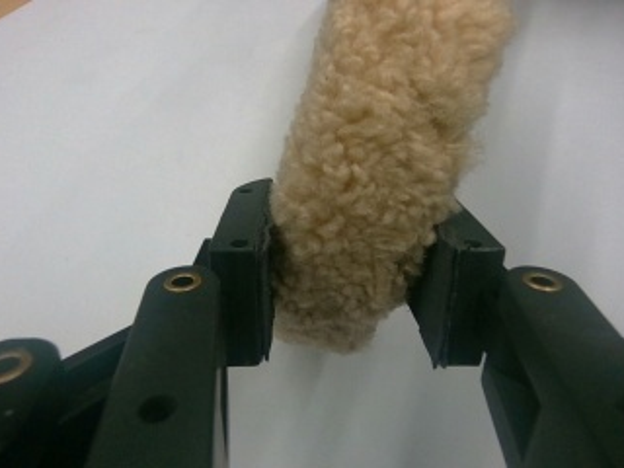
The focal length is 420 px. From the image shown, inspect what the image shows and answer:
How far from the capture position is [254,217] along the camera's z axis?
94mm

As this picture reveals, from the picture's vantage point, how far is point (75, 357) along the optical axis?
0.226ft

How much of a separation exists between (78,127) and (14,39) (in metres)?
0.165

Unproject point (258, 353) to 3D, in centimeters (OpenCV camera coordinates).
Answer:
(-1.1, 2.5, 8.7)

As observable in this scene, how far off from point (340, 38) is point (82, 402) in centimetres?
8.0

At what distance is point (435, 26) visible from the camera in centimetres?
8.3

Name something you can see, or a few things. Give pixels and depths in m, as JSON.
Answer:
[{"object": "white tabletop", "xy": [75, 164], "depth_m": 0.230}]

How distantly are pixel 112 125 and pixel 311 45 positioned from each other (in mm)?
143

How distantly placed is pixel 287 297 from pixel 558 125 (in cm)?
19.6

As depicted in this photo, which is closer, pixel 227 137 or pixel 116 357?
pixel 116 357

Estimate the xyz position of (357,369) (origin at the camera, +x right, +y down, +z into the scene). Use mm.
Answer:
(16, 47, 148)

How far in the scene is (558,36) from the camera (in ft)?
0.911

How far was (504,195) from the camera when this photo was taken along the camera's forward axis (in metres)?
0.193

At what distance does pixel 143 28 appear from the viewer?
33.4cm

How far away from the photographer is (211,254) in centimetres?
8.1

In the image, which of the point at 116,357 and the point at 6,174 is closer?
the point at 116,357

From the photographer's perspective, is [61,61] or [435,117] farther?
[61,61]

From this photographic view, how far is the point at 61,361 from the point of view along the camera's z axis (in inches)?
2.46
